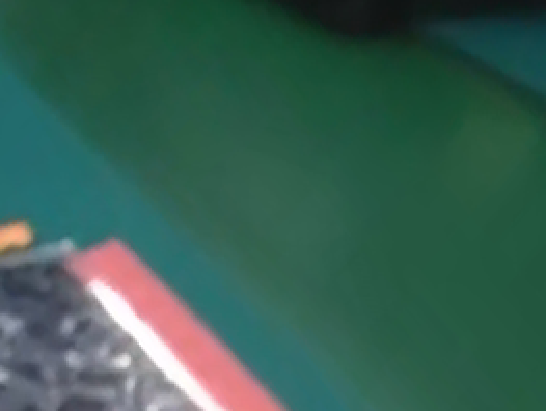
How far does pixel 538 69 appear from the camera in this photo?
59.56 inches

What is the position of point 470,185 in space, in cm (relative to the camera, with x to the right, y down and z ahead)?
(20.9, -2.1, 152.7)

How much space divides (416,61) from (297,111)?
0.135m

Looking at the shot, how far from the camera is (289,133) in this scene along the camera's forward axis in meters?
1.497

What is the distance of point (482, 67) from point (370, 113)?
0.127 m

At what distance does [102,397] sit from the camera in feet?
2.273

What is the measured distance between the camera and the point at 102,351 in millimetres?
722

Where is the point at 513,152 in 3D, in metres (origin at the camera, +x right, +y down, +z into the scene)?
(0.254, -0.056, 1.518)

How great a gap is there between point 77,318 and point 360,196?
80.6 cm

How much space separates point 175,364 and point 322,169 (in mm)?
809

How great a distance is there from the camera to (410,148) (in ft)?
4.982

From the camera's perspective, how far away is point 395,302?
5.050 feet

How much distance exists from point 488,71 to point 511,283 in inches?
8.82

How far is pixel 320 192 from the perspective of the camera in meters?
1.524

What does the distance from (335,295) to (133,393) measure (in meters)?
0.857

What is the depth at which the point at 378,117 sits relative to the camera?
59.45 inches

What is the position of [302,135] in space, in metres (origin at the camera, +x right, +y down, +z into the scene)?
(0.031, -0.073, 1.501)

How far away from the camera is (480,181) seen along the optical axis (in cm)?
152.5
